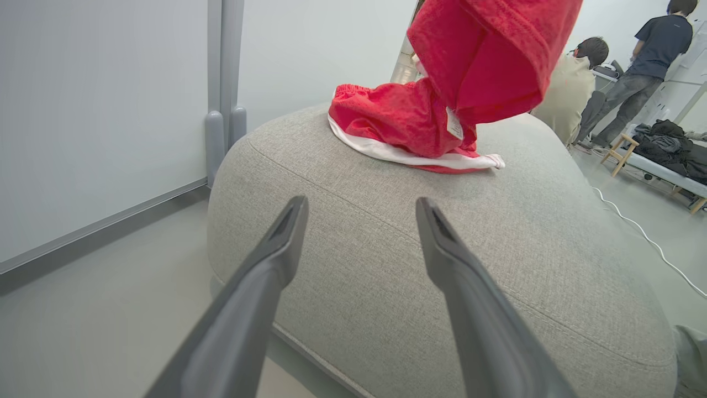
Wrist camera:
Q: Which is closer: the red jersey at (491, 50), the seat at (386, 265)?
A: red jersey
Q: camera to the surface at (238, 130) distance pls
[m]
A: 0.624
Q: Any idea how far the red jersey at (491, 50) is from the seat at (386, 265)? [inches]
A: 7.8
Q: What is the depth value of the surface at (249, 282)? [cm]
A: 6.9
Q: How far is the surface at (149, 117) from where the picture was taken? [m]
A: 0.446
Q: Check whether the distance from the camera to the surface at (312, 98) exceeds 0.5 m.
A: Yep
